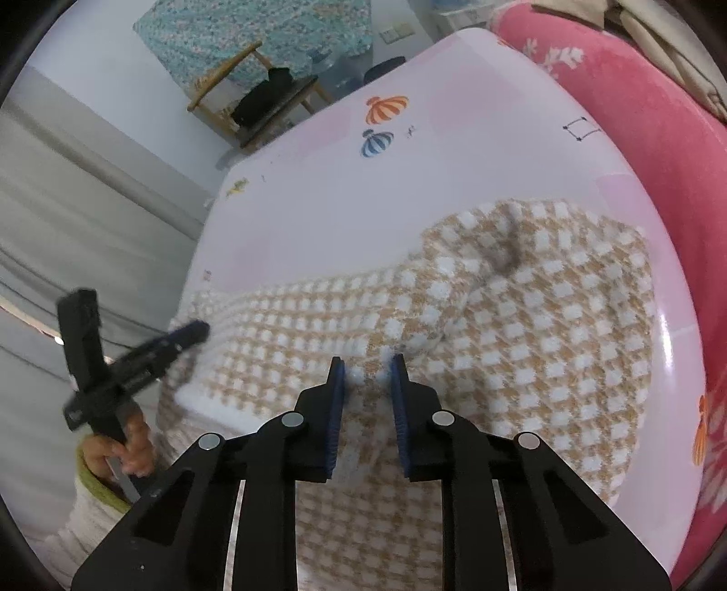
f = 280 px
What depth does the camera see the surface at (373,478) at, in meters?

0.125

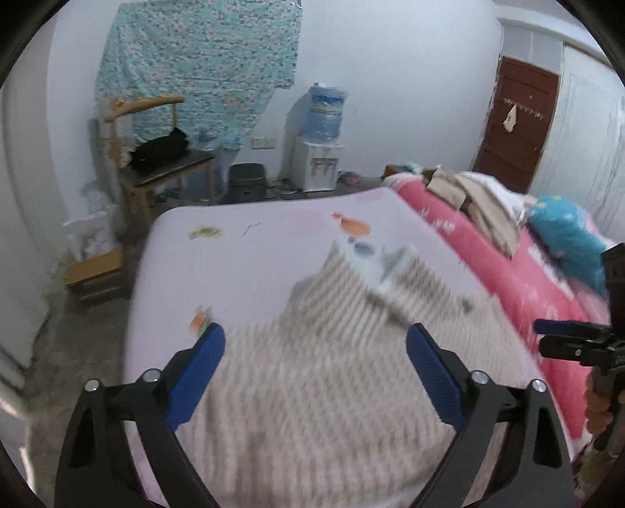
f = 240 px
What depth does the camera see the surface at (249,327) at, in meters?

0.269

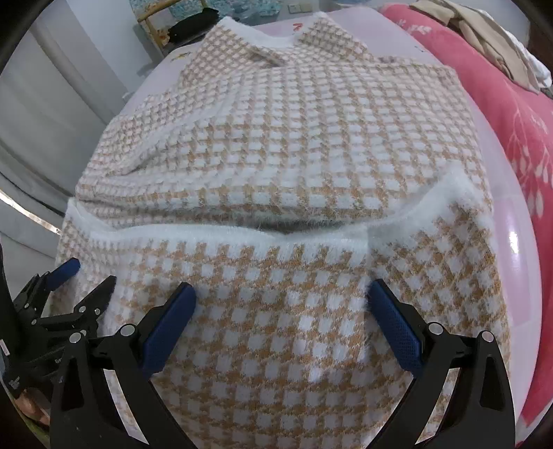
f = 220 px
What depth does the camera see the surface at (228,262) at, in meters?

0.108

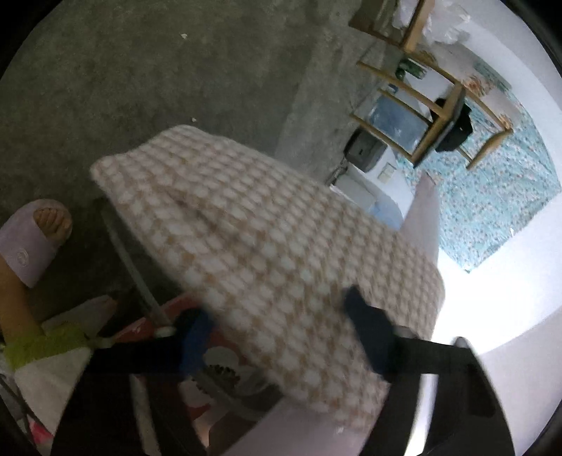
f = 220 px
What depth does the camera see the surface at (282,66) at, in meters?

0.389

